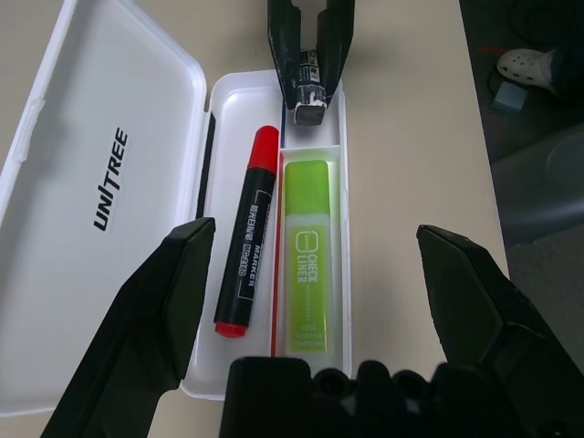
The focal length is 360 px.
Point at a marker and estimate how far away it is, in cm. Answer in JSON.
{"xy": [244, 255], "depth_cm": 19.3}
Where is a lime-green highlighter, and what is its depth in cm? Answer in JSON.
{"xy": [307, 203], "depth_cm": 20.1}
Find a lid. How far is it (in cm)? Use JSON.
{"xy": [100, 178], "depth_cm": 17.2}
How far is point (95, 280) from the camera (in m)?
0.161
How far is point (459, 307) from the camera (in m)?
0.091
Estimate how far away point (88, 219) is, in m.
0.164
